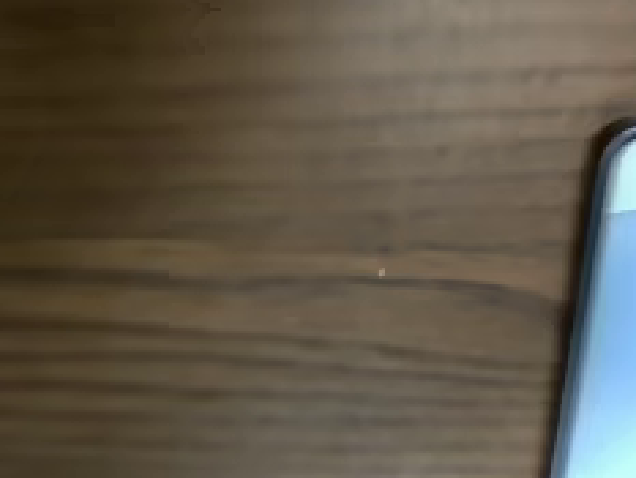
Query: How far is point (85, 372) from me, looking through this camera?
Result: 17.7 cm
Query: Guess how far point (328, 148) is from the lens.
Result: 16.6 cm
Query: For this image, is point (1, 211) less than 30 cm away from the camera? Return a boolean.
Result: True
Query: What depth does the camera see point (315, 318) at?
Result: 17.5 cm
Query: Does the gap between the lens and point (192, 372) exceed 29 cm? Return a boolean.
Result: False
